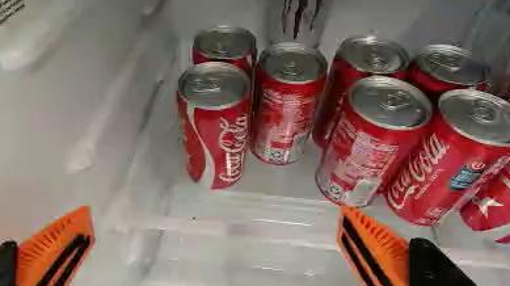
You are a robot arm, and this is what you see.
Q1. How about the red drink can @ (215, 89), does it exceed 2.6 cm across?
A1. Yes

Q2. How much does the red drink can @ (215, 89) measure along its longest side? Answer in centimeters.
A2. Approximately 10.9 cm

Q3. How far from the camera would you say the red drink can @ (215, 89) is? Answer in centimeters.
A3. Approximately 22.6 cm

